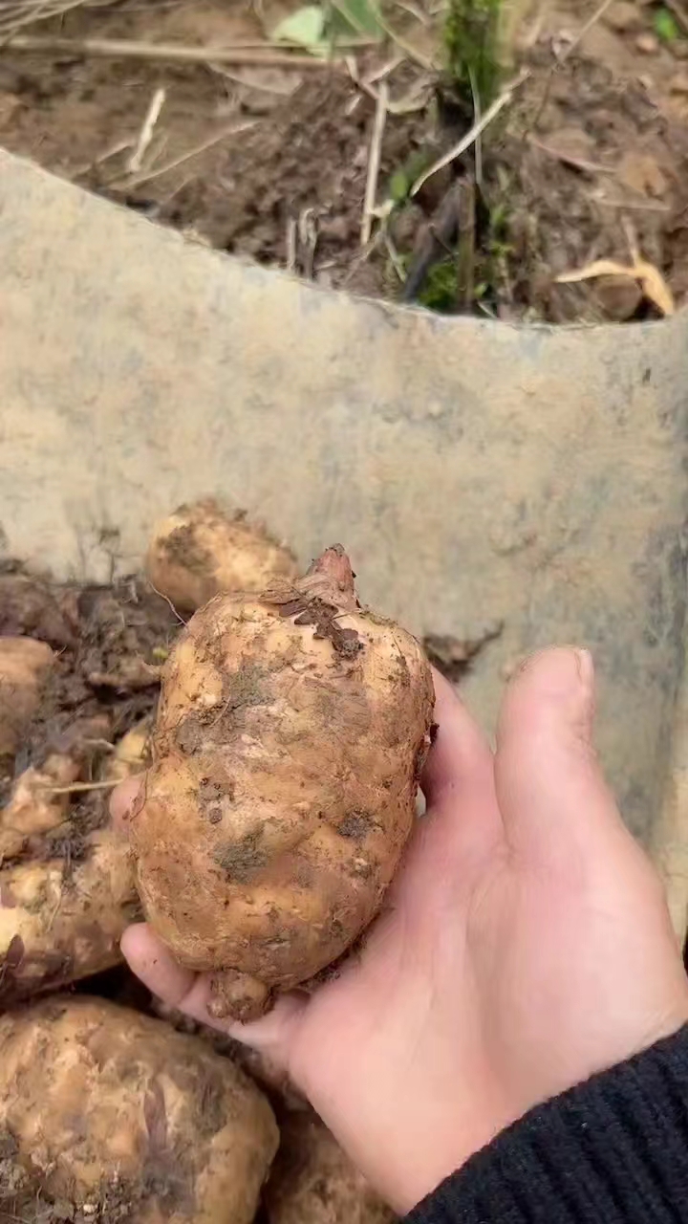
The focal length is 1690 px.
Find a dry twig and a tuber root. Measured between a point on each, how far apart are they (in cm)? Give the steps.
Dry twig: at (375, 161), depth: about 78.7 cm
Tuber root: at (281, 781), depth: about 43.6 cm
Difference across the image: about 25.6 cm
Depth difference = 78.7 - 43.6 = 35.1 cm
Straight-line distance = sqrt(difference across the image^2 + depth difference^2) = sqrt(25.6^2 + 35.1^2) = 43.4 cm
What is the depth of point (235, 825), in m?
0.434
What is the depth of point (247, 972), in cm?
45.0
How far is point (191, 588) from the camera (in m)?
0.537
